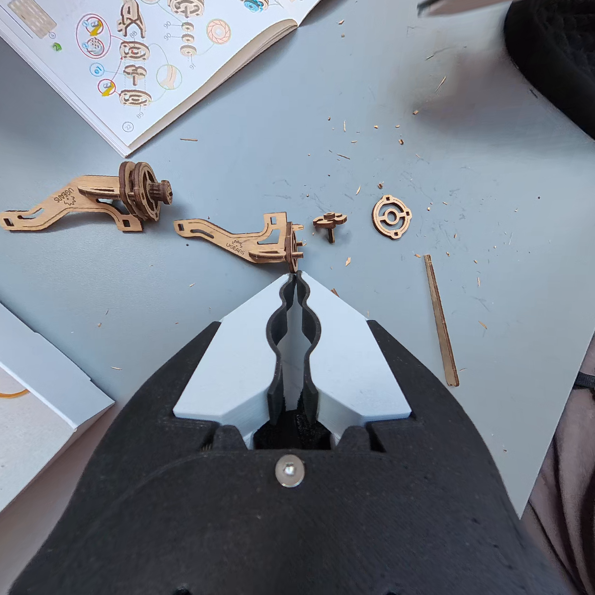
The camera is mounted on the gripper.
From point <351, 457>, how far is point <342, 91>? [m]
about 0.23 meters
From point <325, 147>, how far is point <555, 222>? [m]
about 0.21 meters
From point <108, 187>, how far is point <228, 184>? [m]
about 0.06 meters
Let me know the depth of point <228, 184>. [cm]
about 16 centimeters
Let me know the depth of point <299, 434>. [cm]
about 15 centimeters
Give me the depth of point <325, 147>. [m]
about 0.18 meters
